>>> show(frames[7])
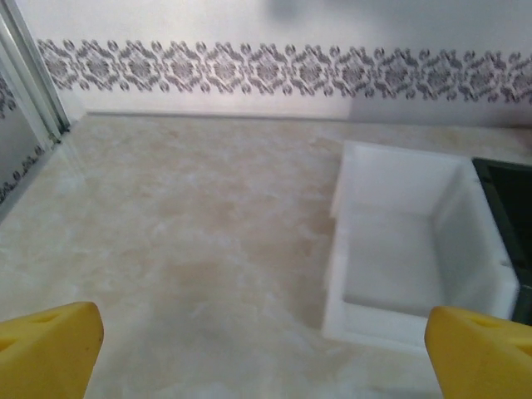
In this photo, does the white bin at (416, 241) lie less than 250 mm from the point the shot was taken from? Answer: no
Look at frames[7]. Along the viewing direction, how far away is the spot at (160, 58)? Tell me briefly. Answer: 447 mm or so.
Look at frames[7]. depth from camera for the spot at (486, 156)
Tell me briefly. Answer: It's about 440 mm away.
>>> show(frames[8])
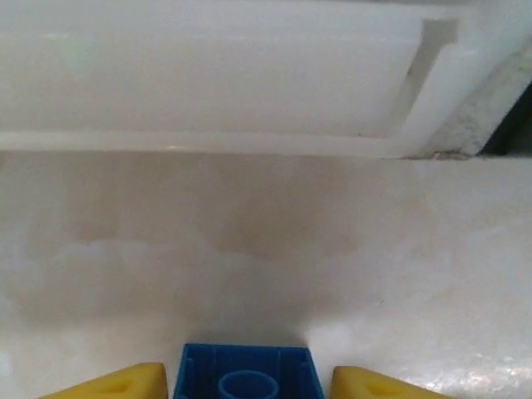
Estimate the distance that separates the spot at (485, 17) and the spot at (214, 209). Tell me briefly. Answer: Somewhere around 71 mm.
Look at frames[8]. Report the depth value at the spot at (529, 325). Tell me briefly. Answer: About 119 mm from the camera.
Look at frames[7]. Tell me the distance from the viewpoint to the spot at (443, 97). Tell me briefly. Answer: 471 mm or so.
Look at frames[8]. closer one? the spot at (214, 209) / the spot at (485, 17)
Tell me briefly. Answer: Going with the spot at (485, 17).
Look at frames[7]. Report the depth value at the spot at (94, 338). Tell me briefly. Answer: It's roughly 92 mm from the lens.
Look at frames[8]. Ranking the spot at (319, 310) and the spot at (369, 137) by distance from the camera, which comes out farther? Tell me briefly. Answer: Farther: the spot at (319, 310)
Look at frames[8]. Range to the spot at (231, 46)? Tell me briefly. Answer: Its depth is about 64 mm.
